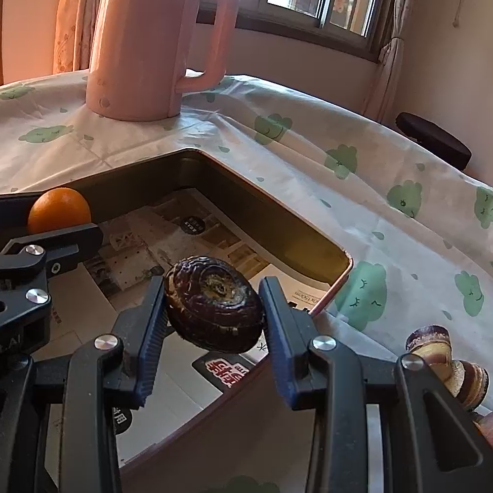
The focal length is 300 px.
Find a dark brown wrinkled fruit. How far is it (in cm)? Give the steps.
Position in the image: (215, 308)
Edges: (167, 305), (262, 305)
Size in pixels = 262 - 167 = 95 px
True size: about 3.3 cm
Depth = focal length * true size / size in pixels = 300 * 3.3 / 95 = 10.4 cm
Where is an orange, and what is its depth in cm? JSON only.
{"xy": [59, 208], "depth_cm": 13.5}
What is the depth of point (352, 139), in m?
0.35
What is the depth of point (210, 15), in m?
1.06
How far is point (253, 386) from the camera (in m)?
0.14
